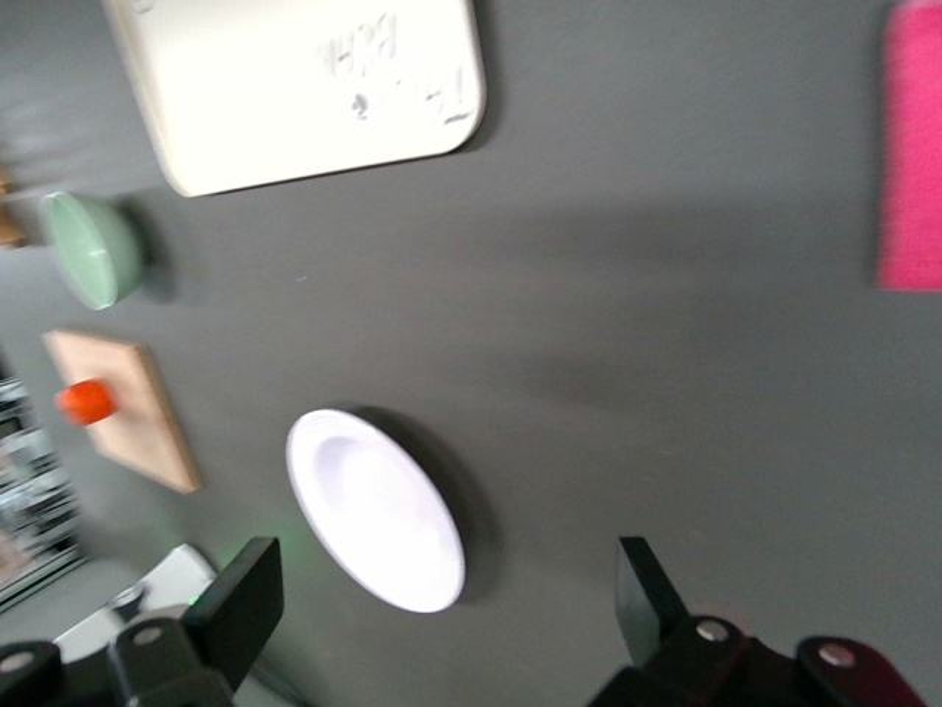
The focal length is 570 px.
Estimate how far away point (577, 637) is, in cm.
47.8
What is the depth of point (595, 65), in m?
0.29
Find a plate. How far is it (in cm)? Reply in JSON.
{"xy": [374, 508], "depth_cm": 57.3}
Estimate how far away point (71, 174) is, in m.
0.71
